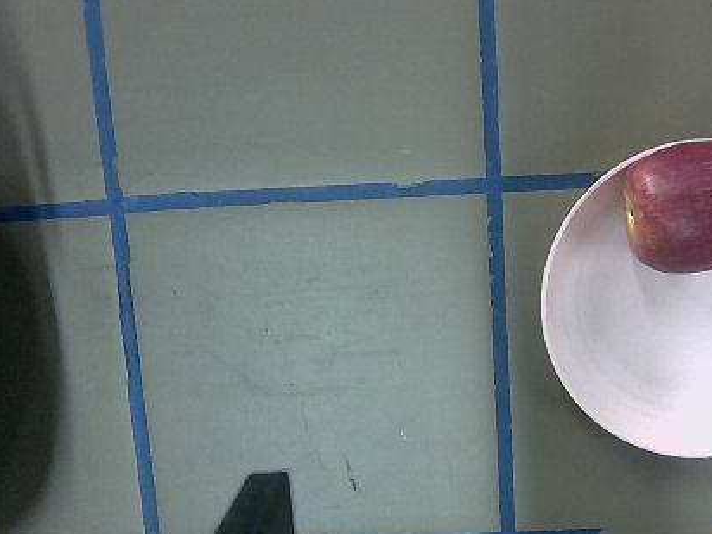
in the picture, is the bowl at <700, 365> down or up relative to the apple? Down
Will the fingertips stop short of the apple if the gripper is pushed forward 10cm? Yep
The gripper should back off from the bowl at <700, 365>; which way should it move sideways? Left
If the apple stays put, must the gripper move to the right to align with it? Yep
